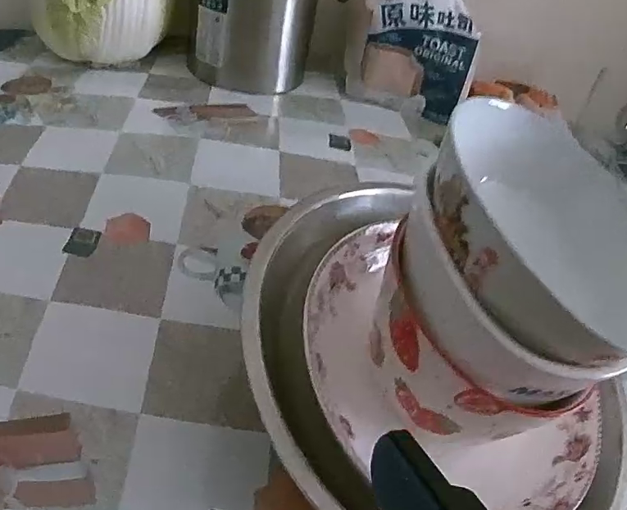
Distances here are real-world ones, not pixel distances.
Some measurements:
Q1. How far do you reckon pixel (173, 184) is from pixel (265, 108)? Reply in plain English.
A1. approx 158 mm

Q2. How far do you reckon pixel (25, 425) is from pixel (217, 461)? Reply in plain English.
A2. approx 97 mm

Q3. How far do you reckon pixel (21, 105) is from pixel (56, 325)? Reply in plain English.
A3. approx 264 mm

Q4. For pixel (56, 325) and pixel (21, 105), whose distance to the camera is larger? Reply in plain English.
A4. Farther: pixel (21, 105)

Q5. Depth reading at pixel (173, 184)? Reply in plain English.
A5. Its depth is about 356 mm.

Q6. Depth of pixel (25, 425) from the viewer? Reply in plain English.
A6. I'd estimate 205 mm.

Q7. Does pixel (217, 461) or pixel (274, 52) sit farther from the camera? Reply in plain English.
A7. Probably pixel (274, 52).

Q8. What's the depth of pixel (265, 108) in this frame? Reply in plain English.
A8. Somewhere near 473 mm.

